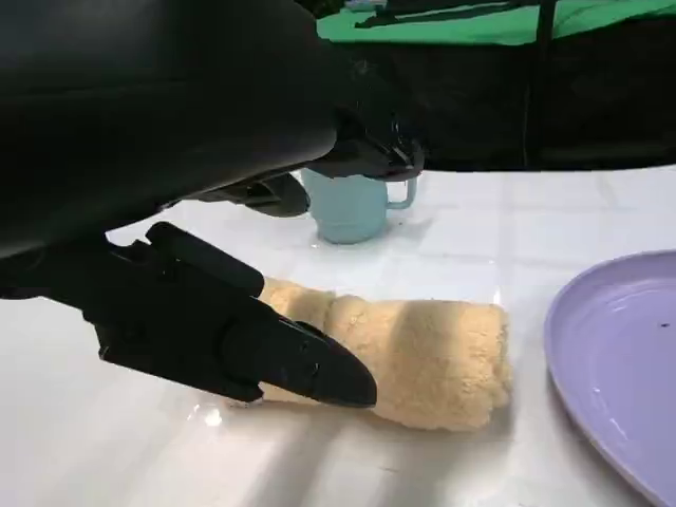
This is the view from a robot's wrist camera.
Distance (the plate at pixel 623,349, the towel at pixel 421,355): 13.2 cm
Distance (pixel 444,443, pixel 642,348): 12.6 cm
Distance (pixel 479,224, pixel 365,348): 22.7 cm
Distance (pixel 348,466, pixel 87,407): 18.5 cm
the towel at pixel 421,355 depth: 18.7 cm
